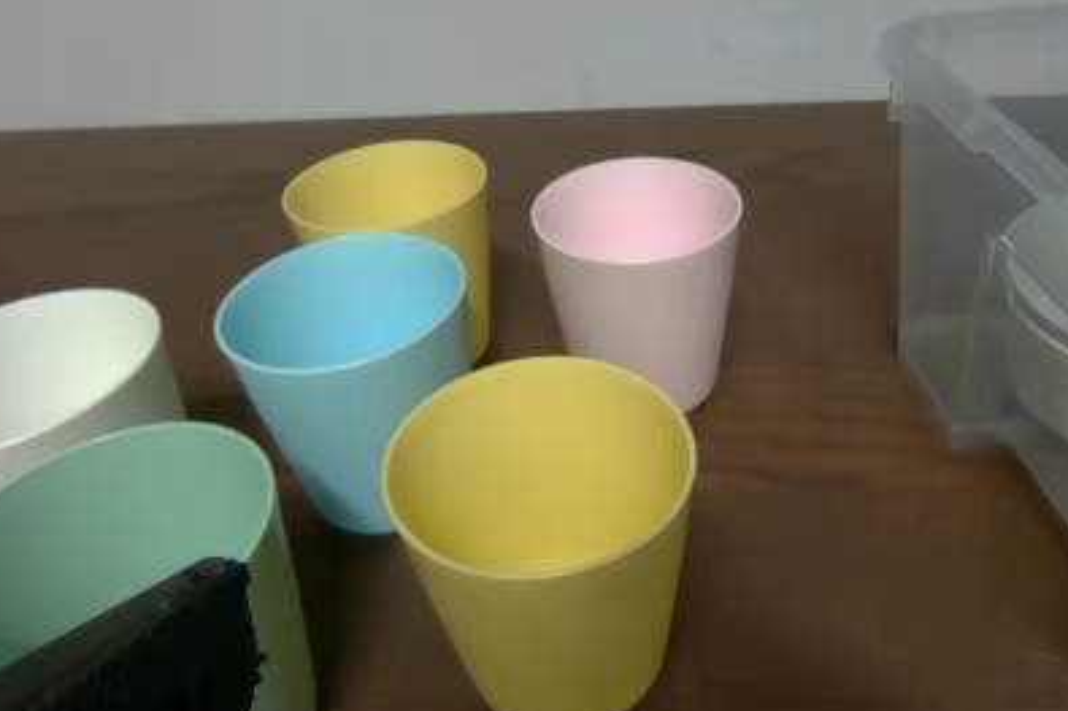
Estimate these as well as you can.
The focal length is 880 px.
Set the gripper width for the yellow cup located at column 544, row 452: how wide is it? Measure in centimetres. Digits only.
6.8
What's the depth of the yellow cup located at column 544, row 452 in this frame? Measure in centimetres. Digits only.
25.3
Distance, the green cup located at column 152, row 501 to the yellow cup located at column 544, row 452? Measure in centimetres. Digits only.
10.5
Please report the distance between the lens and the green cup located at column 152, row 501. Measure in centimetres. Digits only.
23.3
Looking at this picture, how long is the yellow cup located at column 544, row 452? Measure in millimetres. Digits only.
97
